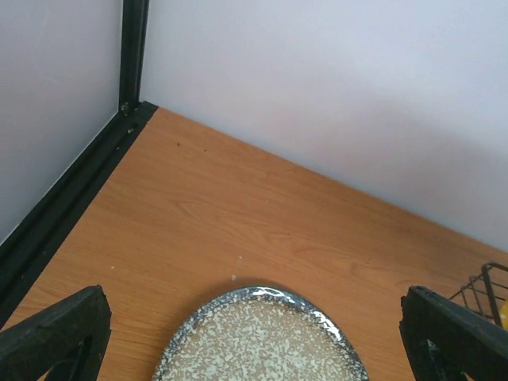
In the end effector frame, what up/down move lines me up with the speckled plate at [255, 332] in cm? It's 25.8 centimeters down.
Along the approach vector, what's the offset from the TCP to the speckled plate in cm? Looks like 21.1 centimeters.
